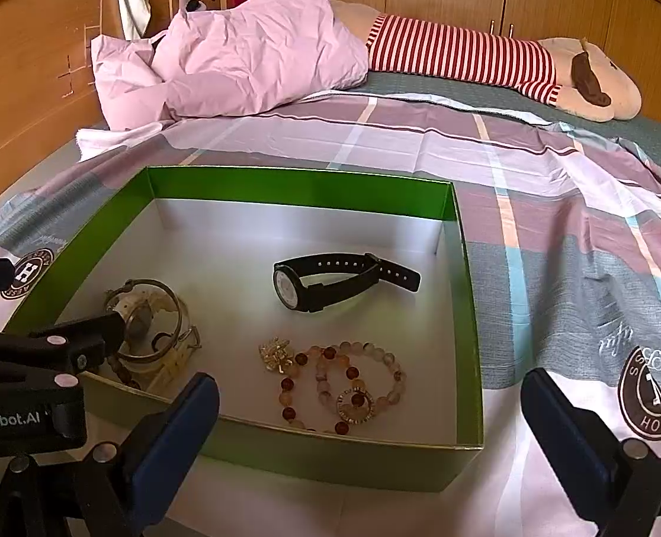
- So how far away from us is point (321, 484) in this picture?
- Depth: 17.1 centimeters.
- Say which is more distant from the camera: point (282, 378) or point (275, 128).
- The more distant is point (275, 128).
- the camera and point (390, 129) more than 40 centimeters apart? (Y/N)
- Y.
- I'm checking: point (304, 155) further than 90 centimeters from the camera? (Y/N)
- N.
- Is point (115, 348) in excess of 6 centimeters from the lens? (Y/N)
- Y.
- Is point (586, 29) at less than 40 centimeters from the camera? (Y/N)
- N.
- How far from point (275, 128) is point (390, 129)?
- Straight line: 18.2 centimeters.
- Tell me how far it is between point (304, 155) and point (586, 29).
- Roughly 111.3 centimeters.
